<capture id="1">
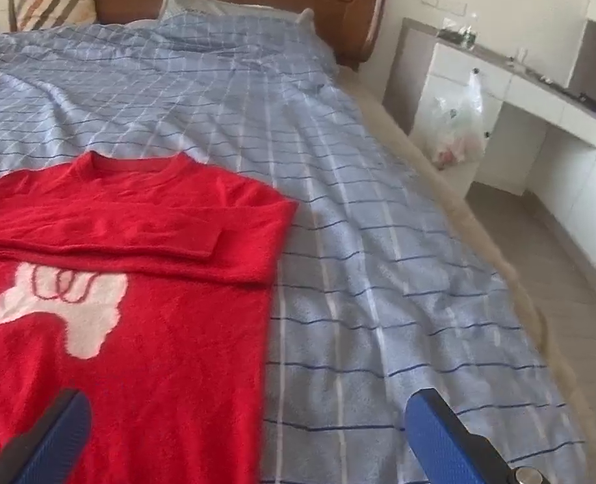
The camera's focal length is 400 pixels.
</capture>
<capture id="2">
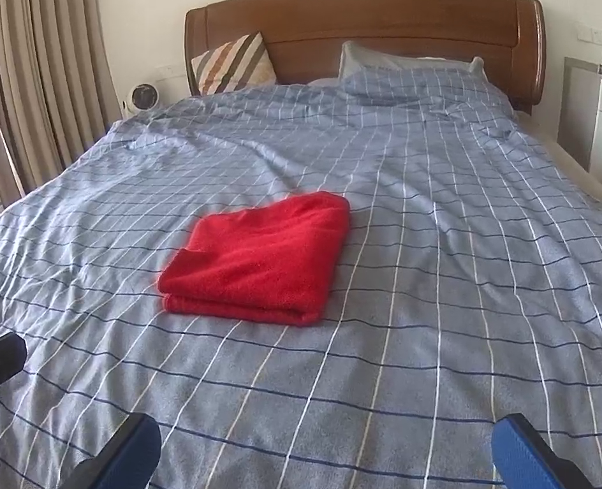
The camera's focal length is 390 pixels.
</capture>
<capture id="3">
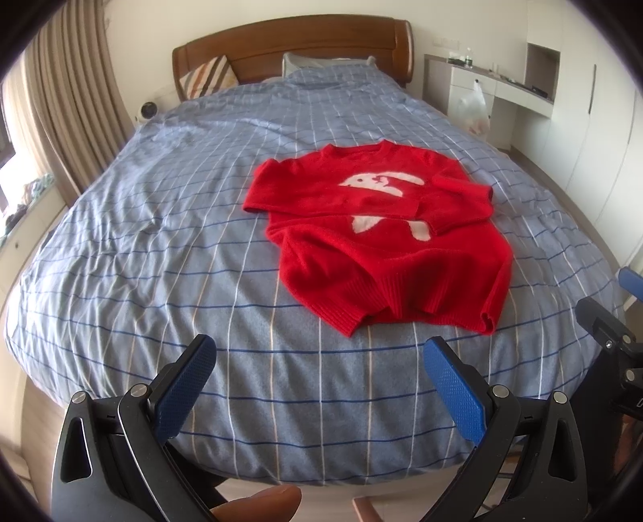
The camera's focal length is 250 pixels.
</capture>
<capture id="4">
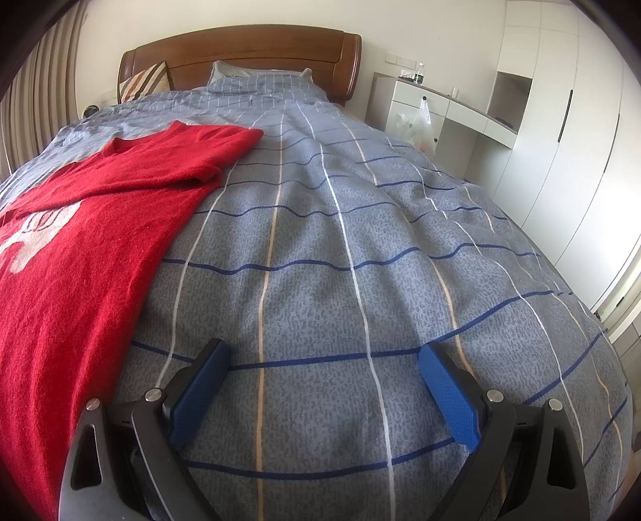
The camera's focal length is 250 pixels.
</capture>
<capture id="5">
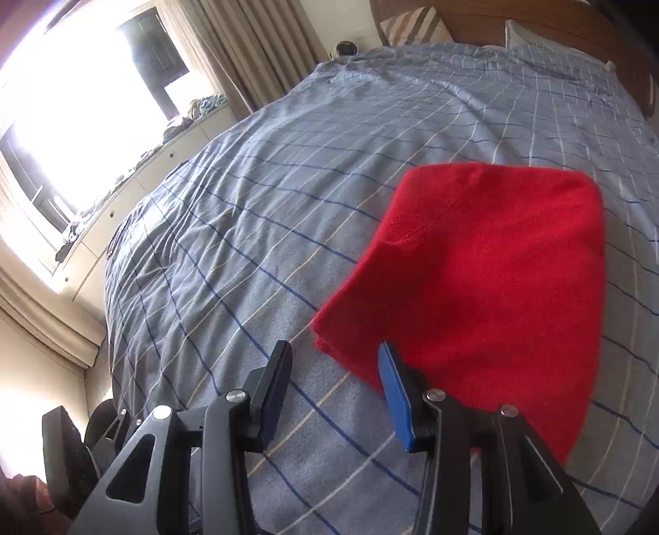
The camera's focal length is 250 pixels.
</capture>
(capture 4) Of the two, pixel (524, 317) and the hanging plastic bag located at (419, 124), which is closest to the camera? pixel (524, 317)
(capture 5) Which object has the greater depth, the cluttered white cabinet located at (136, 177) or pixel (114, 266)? cluttered white cabinet located at (136, 177)
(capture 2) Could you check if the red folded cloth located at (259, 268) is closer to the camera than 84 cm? Yes
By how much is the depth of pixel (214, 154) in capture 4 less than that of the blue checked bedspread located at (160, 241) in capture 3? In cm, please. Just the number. 15.9
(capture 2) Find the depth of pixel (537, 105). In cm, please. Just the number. 169.5
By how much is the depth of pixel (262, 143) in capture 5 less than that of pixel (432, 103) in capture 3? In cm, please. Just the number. 106.0
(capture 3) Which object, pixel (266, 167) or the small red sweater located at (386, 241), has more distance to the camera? pixel (266, 167)
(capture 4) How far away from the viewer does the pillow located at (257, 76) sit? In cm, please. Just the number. 104.6
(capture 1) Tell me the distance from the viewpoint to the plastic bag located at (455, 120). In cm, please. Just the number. 158.8
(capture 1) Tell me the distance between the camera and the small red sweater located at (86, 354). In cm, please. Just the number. 25.5
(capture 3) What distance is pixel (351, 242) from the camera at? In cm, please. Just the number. 24.6
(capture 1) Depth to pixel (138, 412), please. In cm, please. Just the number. 23.3
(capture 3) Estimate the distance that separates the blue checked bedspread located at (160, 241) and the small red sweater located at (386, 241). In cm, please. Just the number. 35.4
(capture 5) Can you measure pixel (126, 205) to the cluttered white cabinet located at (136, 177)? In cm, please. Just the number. 20.5
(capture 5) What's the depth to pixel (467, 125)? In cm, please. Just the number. 29.1
